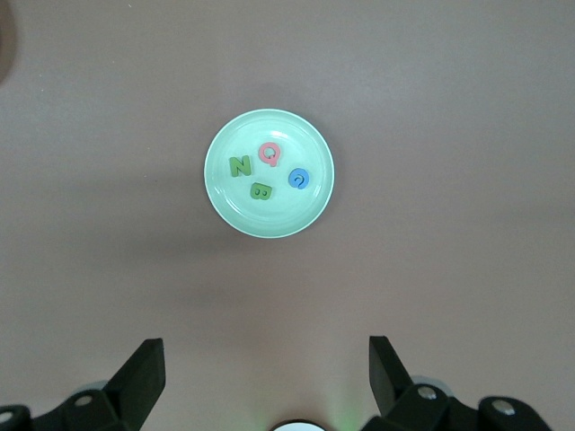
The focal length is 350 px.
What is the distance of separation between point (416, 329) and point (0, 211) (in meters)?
0.741

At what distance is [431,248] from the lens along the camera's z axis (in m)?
0.587

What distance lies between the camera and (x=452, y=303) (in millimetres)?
613

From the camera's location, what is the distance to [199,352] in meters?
0.637

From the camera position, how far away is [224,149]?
53.9cm

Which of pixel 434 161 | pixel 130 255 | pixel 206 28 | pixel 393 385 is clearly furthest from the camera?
pixel 130 255

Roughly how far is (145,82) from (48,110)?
15.8 cm

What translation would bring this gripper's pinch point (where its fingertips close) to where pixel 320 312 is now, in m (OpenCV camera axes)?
(0.065, 0.111, 0.453)

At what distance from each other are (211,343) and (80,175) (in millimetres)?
364

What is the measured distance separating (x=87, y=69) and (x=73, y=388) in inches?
22.63

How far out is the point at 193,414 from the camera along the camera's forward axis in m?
0.672

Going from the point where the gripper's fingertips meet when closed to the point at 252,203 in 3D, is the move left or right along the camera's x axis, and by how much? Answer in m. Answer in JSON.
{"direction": "left", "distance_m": 0.050}

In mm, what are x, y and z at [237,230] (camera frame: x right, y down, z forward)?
(-86, 22, 577)

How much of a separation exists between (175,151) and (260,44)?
20.6 centimetres

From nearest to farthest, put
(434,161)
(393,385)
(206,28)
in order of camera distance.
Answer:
(393,385) → (206,28) → (434,161)

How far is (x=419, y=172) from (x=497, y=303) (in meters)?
0.284

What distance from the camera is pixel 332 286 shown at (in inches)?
23.81

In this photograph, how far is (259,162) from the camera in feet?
1.796

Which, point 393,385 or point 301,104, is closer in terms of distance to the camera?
point 393,385

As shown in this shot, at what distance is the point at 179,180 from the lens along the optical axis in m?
0.557

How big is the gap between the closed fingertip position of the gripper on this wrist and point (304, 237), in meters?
0.420

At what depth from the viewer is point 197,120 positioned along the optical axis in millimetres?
534

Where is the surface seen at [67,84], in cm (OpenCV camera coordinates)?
(-33.5, -20.0, 52.1)

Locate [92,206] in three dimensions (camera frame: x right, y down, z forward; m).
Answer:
(-0.324, -0.018, 0.567)

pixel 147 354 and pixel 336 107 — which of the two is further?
pixel 336 107

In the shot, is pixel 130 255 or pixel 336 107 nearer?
pixel 336 107

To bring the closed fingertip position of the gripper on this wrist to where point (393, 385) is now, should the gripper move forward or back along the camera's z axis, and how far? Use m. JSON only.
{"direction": "back", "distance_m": 0.050}
